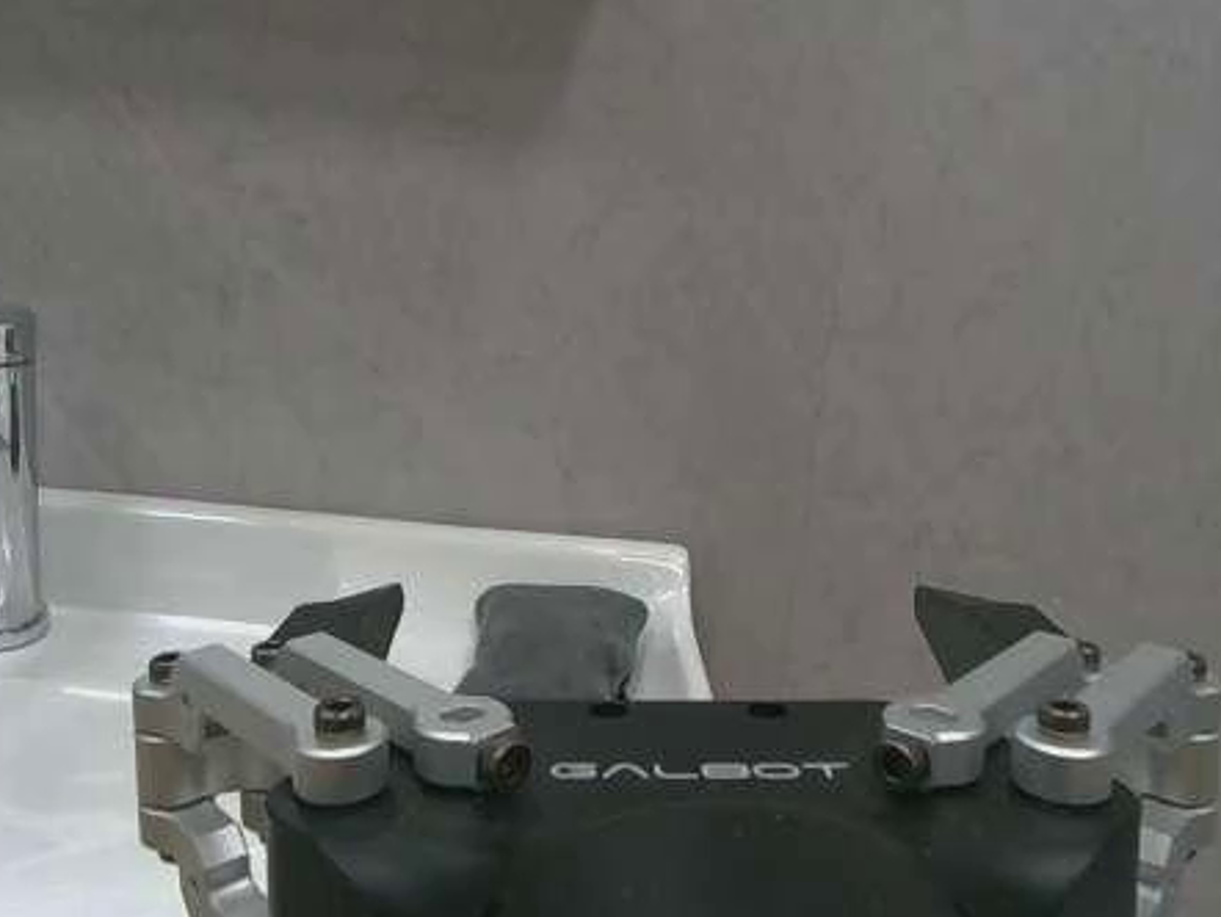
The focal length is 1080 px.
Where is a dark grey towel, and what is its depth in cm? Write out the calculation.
Position in the image: (556, 642)
Edges: (479, 643), (636, 643)
Size in pixels = 636 - 479 = 157 px
Real size ≈ 8.6 cm
Depth = focal length × real size / size in pixels = 1080 × 8.6 / 157 = 59.2 cm
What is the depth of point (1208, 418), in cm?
69.4
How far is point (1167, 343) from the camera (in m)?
0.685
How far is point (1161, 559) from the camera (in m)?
0.709
